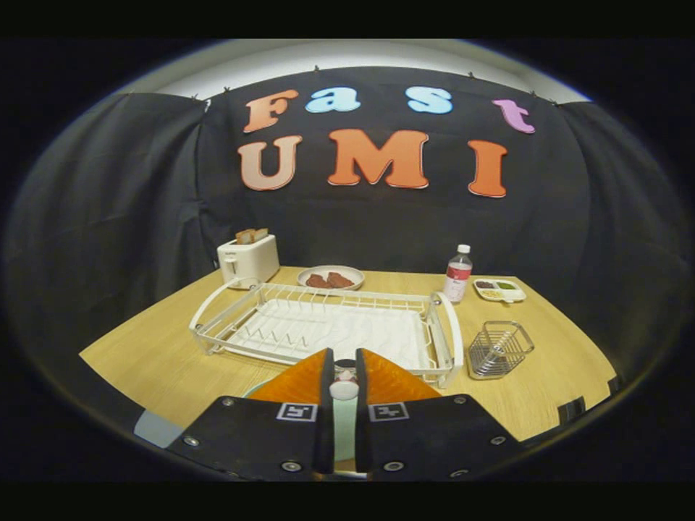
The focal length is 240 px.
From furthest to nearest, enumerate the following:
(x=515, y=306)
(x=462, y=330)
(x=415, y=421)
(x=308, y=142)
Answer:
(x=308, y=142) → (x=515, y=306) → (x=462, y=330) → (x=415, y=421)

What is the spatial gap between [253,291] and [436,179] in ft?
2.29

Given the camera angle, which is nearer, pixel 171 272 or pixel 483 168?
pixel 483 168

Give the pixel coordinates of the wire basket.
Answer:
(498,350)

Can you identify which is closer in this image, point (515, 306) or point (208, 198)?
point (515, 306)

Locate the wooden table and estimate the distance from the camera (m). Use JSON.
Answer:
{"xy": [159, 362], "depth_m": 0.293}

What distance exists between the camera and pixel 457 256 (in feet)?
1.75

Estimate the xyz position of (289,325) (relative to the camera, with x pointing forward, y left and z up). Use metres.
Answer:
(0.470, 0.120, -0.156)

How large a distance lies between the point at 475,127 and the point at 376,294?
30.10 inches

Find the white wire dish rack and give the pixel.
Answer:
[303,329]

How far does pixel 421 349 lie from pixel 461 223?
57.1cm

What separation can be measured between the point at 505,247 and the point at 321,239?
709mm

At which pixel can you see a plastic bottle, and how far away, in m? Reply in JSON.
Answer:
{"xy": [457, 272], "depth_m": 0.528}

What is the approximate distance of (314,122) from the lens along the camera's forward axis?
2.447ft

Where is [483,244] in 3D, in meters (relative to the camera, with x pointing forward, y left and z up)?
(0.769, -0.498, 0.073)

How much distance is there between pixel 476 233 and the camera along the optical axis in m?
0.76

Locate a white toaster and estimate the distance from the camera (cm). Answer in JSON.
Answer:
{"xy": [248, 261], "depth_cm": 60.8}

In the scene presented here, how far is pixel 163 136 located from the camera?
0.65 meters

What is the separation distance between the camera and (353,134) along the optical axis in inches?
29.04

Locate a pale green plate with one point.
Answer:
(344,433)

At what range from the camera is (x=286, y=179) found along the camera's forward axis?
2.752 ft

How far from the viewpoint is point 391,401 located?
78 mm

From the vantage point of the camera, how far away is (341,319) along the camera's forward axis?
510 mm
